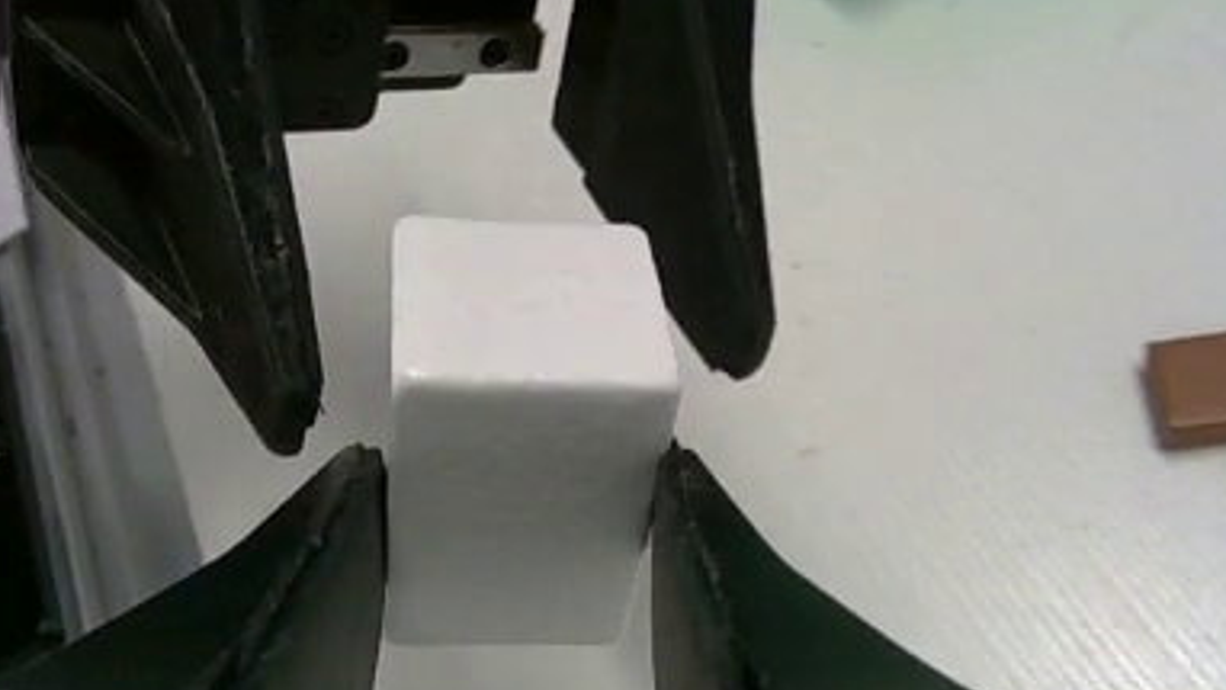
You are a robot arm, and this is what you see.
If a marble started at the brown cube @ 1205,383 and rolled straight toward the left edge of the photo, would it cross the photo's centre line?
yes
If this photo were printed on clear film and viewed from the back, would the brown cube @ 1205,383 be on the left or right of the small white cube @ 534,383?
left
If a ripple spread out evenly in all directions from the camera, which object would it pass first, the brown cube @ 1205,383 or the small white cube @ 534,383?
the small white cube
